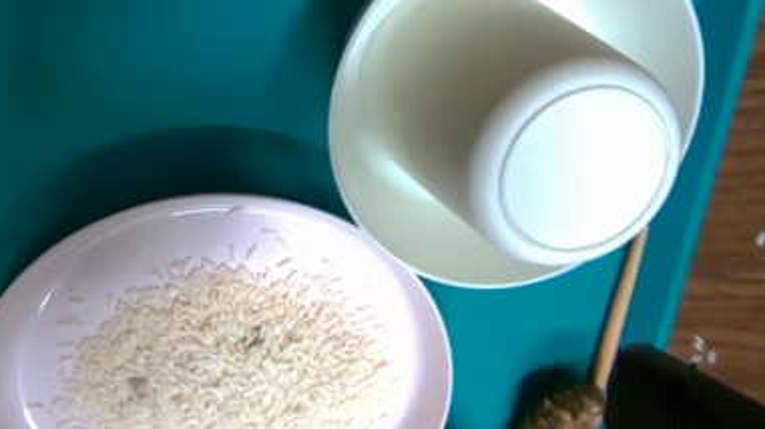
Operator question: is the cup at pixel (523,119) on the right of the gripper?
yes

how far ahead along the gripper direction is the cup at pixel (523,119)
69 millimetres

